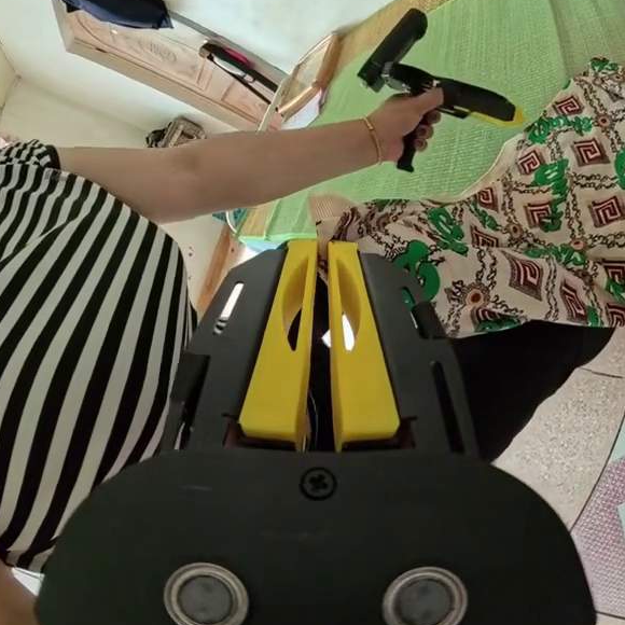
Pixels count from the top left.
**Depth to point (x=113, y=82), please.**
2.136 metres.

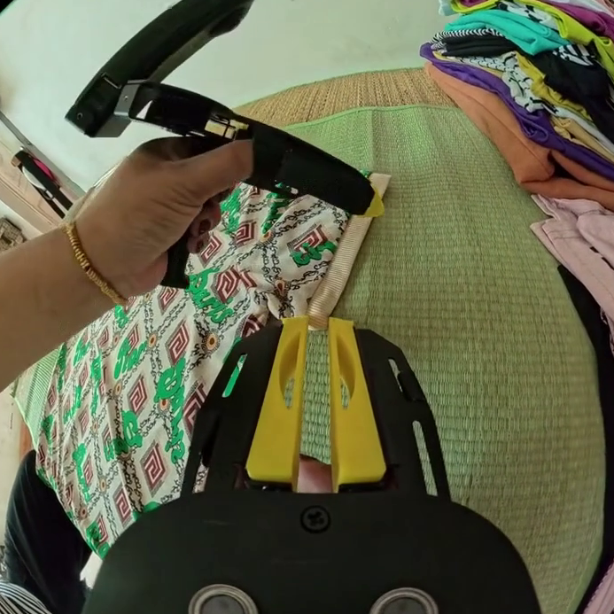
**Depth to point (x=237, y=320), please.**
0.256 metres.

